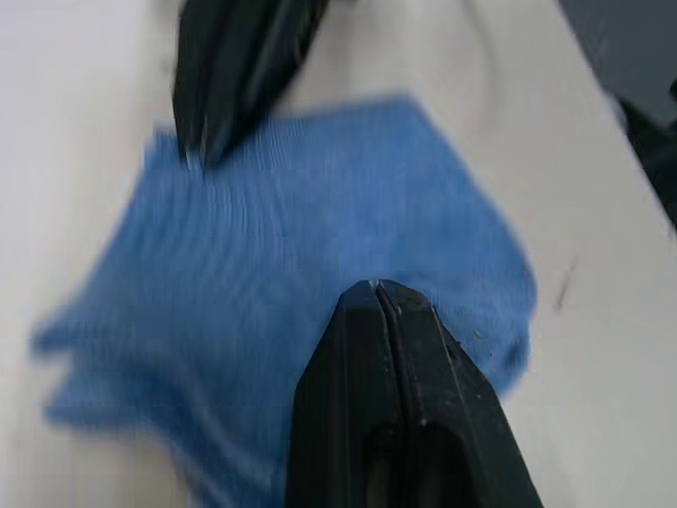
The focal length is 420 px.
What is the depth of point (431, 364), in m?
0.064
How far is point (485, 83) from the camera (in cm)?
15.0
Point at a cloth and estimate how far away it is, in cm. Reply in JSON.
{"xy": [191, 330], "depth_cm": 8.9}
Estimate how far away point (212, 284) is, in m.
0.097
